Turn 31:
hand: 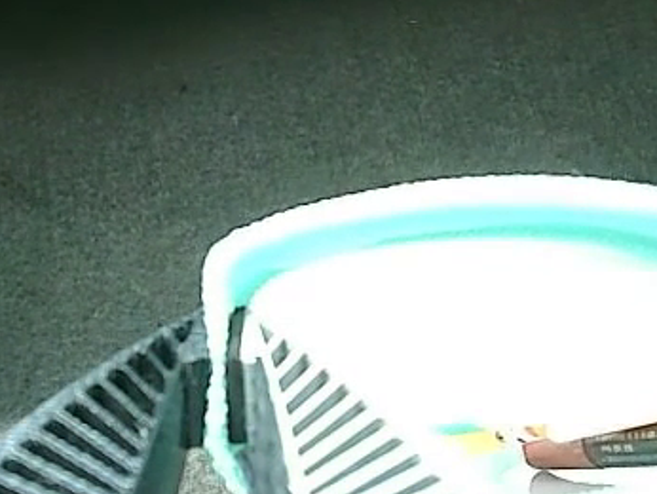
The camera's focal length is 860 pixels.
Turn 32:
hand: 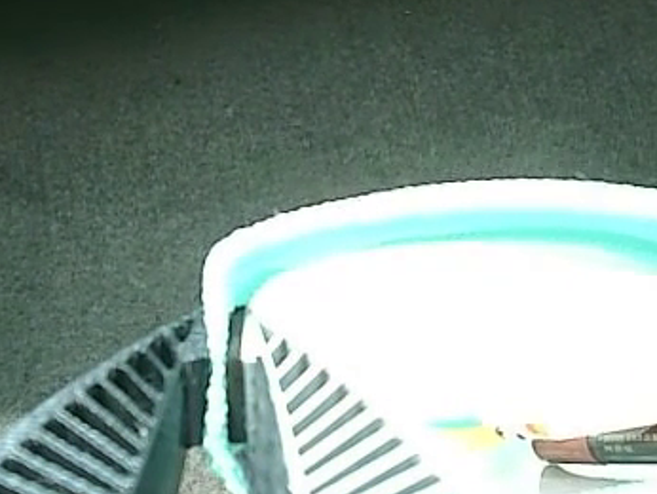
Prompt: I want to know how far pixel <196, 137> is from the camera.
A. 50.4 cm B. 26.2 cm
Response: B. 26.2 cm

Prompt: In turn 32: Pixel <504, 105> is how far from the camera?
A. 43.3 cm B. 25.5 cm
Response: B. 25.5 cm

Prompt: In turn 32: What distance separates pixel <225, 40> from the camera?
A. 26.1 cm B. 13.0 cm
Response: A. 26.1 cm

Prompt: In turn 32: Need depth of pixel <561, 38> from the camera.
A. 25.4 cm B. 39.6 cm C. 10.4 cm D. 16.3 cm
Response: A. 25.4 cm

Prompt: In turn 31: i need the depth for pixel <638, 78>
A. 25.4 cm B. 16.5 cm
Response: A. 25.4 cm

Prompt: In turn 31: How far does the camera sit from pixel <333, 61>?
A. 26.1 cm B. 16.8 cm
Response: A. 26.1 cm

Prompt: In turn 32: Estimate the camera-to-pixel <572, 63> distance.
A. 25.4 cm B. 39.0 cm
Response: A. 25.4 cm

